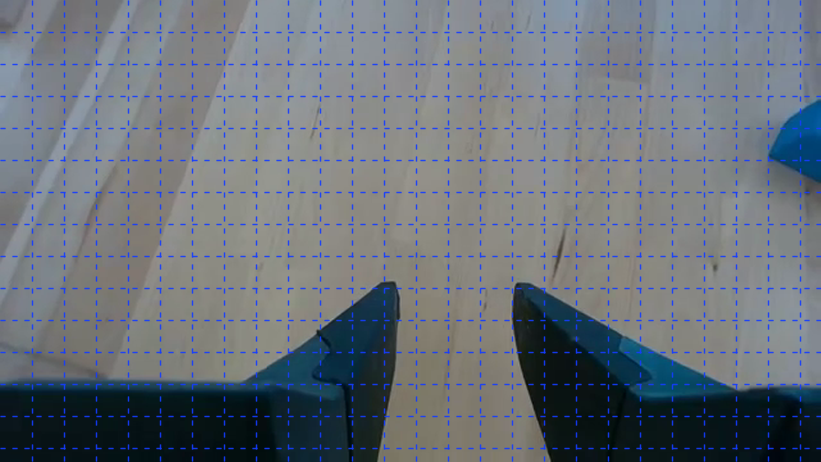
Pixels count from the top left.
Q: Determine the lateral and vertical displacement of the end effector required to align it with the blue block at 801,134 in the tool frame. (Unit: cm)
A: 21cm to the right and 3cm up
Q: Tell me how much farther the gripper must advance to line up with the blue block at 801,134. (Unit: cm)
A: 15cm
